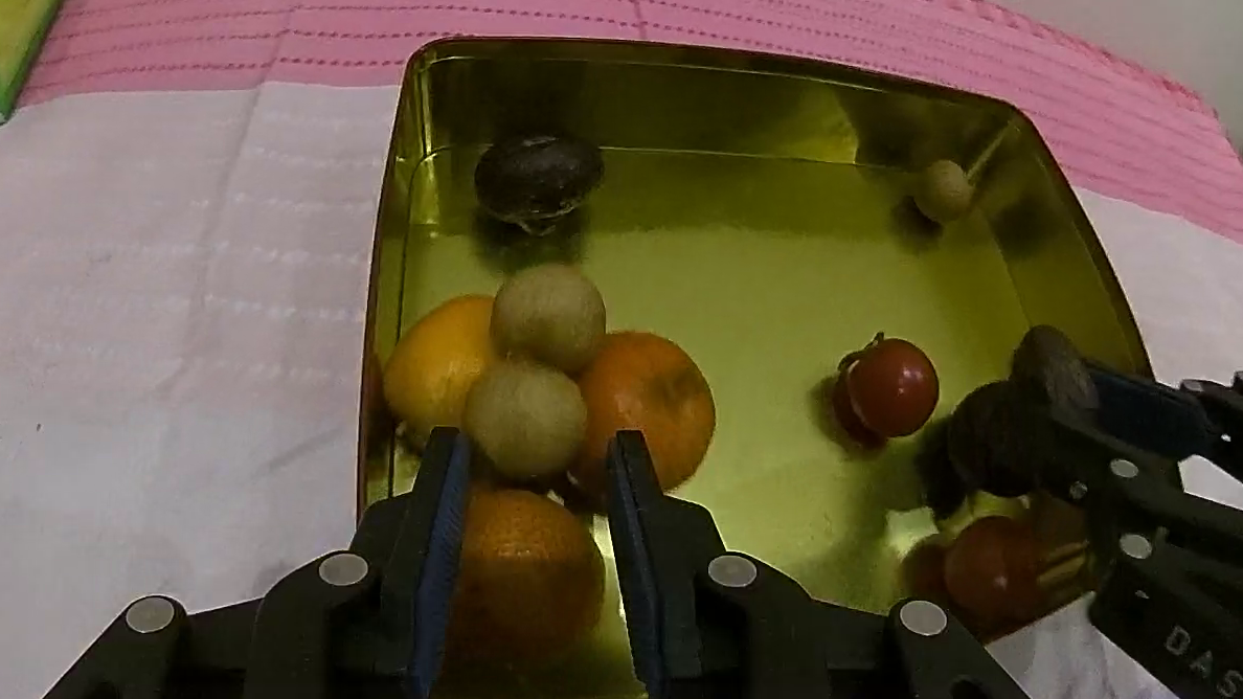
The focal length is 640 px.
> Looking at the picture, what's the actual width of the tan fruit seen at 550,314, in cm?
2.5
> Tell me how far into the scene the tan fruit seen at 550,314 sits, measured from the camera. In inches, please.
5.3
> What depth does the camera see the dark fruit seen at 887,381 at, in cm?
16.0
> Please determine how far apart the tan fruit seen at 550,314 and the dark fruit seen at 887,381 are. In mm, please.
102
